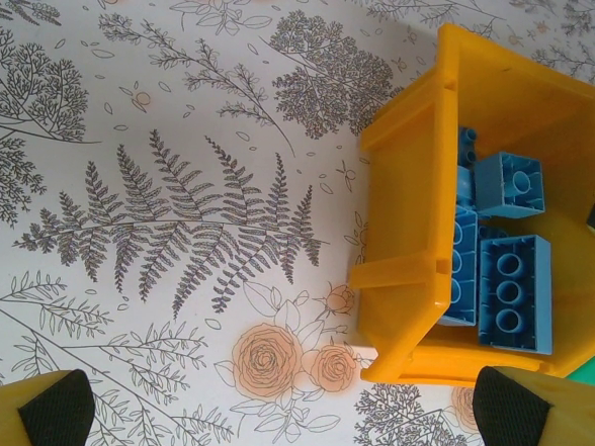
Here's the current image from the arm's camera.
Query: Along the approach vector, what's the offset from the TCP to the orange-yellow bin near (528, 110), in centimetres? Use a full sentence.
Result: The forward distance from the fingertips along the approach axis to the orange-yellow bin near (528, 110) is 18.0cm.
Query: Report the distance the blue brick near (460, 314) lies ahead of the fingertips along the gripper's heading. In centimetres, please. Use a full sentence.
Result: The axial distance from the jaws to the blue brick near (460, 314) is 10.0cm.
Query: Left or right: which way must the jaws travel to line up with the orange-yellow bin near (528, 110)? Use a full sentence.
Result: Aligning the TCP with the orange-yellow bin near (528, 110) requires a shift to the right.
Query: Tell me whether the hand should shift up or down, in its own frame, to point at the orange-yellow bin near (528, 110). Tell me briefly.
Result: It's up.
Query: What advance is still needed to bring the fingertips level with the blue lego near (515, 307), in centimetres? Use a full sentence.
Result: Measured along the approach axis, the fingertips are short of the blue lego near (515, 307) by 11.3cm.
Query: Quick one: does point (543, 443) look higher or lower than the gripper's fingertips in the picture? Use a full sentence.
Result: Point (543, 443) is lower in the picture.
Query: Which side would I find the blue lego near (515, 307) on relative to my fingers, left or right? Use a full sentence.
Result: Horizontally, the blue lego near (515, 307) is offset from the gripper to the right.
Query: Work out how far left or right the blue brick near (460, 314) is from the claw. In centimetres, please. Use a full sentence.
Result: Lining my fingers up with the blue brick near (460, 314) takes a sideways move of 9.6cm to the right.
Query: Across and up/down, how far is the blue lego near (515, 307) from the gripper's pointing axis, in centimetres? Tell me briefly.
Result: Move 13.3cm to the right and 5.7cm down.
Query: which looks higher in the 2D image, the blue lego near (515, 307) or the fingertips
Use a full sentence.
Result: In the 2D image, the blue lego near (515, 307) appears higher than the fingertips.
